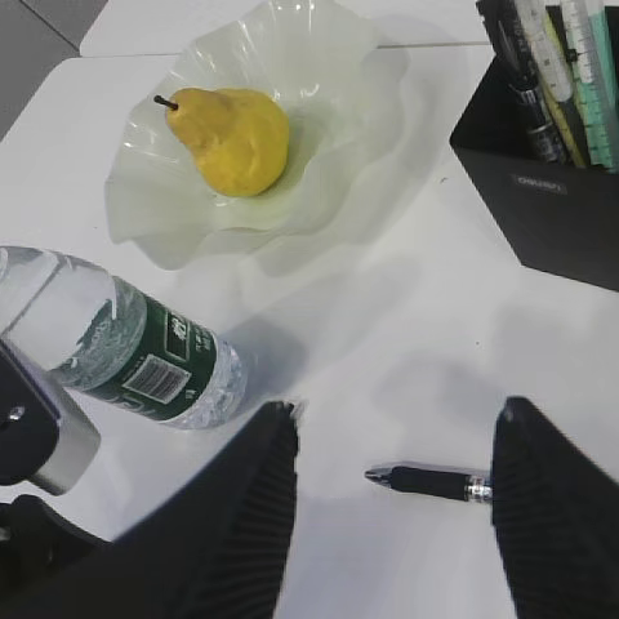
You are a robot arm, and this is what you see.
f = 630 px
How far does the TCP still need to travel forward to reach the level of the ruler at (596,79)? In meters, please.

0.163 meters

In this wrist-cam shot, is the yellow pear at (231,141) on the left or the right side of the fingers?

left

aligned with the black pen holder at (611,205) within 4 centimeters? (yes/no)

no

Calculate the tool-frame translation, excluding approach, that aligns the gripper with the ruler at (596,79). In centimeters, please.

8.6 centimeters right, 4.3 centimeters up

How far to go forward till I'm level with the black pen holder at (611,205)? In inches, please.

4.6 inches

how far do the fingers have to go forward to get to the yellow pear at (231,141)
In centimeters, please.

31.6 centimeters

